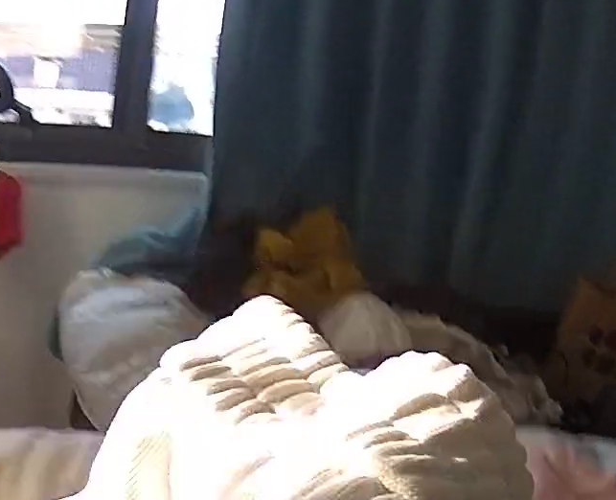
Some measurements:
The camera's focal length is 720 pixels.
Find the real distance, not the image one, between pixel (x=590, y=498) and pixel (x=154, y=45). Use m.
Around 1.454 m.
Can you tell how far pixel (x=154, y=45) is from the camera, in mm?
1705 mm, roughly.
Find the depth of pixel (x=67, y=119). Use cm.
Pixel (x=67, y=119) sits about 169.9 cm away.
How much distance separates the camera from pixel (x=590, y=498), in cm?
64.8 cm.
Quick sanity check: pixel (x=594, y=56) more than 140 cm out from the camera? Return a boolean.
True
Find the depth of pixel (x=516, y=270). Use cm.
Roughly 179.0 cm.
